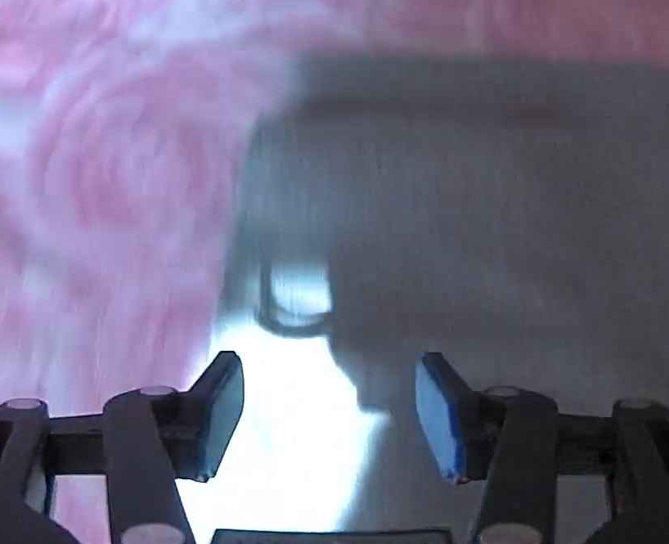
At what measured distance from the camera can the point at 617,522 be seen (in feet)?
0.21

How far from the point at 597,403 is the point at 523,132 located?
16.6cm

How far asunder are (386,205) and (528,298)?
0.09 metres

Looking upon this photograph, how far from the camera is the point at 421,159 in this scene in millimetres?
337

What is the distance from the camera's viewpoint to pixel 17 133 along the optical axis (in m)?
0.34

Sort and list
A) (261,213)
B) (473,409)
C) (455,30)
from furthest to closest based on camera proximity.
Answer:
(455,30)
(261,213)
(473,409)

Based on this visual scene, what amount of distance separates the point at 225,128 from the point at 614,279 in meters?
0.24

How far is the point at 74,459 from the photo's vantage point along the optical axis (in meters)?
0.09

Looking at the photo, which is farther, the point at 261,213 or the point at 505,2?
the point at 505,2

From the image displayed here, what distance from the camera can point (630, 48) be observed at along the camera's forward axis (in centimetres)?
44.6

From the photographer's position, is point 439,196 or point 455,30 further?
point 455,30

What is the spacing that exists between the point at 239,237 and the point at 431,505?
165mm

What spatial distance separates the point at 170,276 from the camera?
314 mm

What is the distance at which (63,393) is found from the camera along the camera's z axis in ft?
0.91

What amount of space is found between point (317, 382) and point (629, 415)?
8.49 inches

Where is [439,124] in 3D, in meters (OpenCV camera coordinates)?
(0.061, -0.085, 0.349)

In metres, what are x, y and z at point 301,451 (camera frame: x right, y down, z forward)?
(-0.015, 0.084, 0.282)

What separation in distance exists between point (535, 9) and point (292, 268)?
308mm

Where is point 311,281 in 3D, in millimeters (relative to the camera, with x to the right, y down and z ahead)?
(-12, 5, 311)

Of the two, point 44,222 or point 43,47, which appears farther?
point 43,47

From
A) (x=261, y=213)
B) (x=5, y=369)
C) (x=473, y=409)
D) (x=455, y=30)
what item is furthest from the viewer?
(x=455, y=30)

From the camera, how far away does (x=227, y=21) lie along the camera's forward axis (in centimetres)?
40.0

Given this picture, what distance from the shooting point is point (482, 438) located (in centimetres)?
10.1
